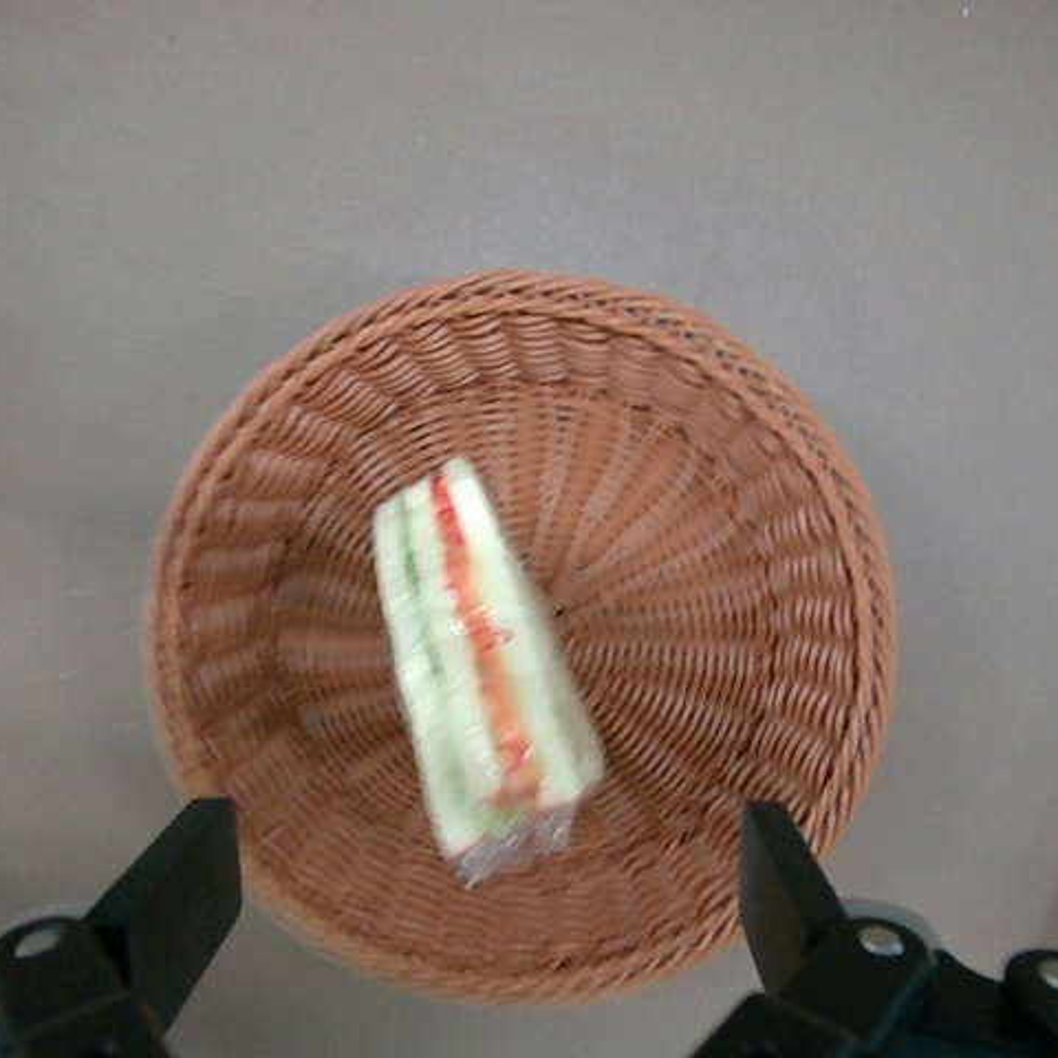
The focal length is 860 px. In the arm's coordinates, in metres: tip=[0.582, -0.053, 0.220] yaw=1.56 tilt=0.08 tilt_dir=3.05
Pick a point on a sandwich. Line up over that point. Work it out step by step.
Sandwich: pixel (477, 666)
Spot straight below the gripper: (519, 662)
Error right in the image ≈ -0.015 m
Error up in the image ≈ -0.001 m
Image right, in the arm's axes = (cos(yaw), sin(yaw)) = (cos(1.56), sin(1.56)) = (0.011, 1.000)
Image up, in the arm's axes = (-sin(yaw), cos(yaw)) = (-1.000, 0.011)
Move = error right × image right + error up × image up = -0.015 × (0.011, 1.000) + (-0.001) × (-1.000, 0.011) = (0.001, -0.015) m
New position = tip + move = (0.582, -0.053) + (0.001, -0.015) = (0.583, -0.068) m
Distance to move = √(0.001² + (-0.015)²) = 0.015 m
Lined up to begin with (within 0.02 m)? 0.015 < 0.02, so yes
